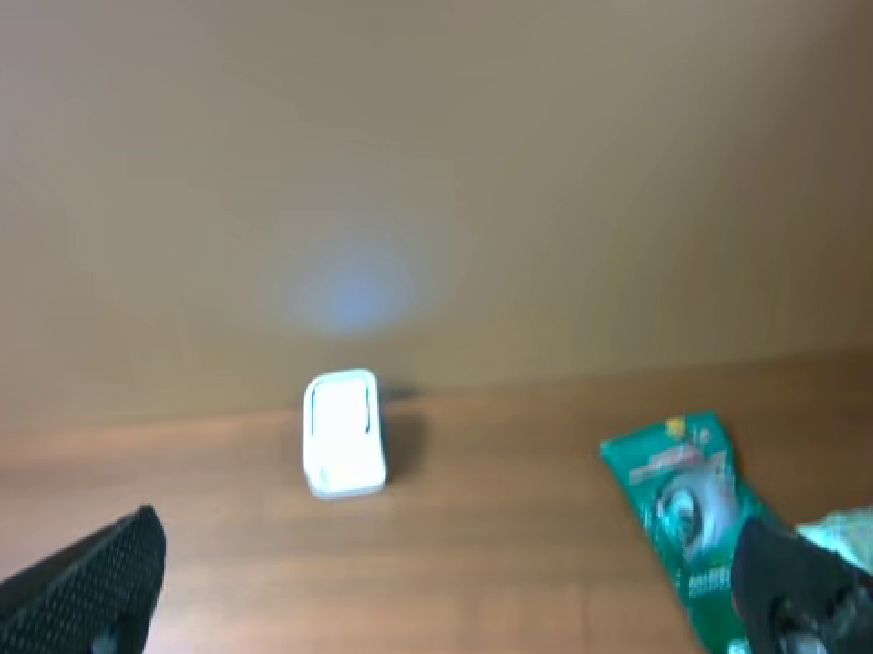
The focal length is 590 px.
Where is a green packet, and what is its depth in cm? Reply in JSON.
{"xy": [669, 461], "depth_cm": 64.6}
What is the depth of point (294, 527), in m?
0.675
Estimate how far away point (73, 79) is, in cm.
56.2
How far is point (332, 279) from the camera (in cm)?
70.8
